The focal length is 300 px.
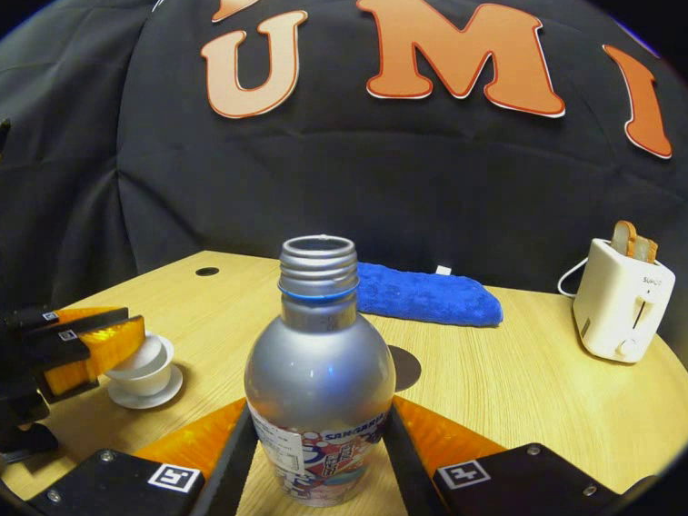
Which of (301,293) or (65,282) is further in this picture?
(65,282)

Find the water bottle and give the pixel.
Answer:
(319, 375)

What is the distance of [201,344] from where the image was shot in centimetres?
33.3

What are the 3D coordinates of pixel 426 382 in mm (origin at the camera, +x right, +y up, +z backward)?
(94, -153, -289)

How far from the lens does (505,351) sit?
0.337 m

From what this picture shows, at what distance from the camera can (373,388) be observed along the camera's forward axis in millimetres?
94

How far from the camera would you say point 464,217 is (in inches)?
19.60

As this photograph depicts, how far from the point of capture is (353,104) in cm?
46.7

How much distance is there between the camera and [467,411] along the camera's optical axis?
0.782ft

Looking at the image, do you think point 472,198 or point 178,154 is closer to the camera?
point 472,198

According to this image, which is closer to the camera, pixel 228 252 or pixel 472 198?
pixel 472 198

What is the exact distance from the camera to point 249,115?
54.2 cm

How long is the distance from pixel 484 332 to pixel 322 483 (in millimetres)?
358

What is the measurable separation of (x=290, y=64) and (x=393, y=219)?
16.40 inches

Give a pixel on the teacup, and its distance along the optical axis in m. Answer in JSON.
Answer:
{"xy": [144, 373], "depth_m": 0.204}

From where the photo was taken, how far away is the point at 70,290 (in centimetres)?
56.3

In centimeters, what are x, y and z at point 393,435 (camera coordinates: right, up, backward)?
(2.4, -8.7, -10.5)

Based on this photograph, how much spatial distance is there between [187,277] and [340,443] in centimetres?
57.0

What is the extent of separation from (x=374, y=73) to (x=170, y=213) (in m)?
0.681
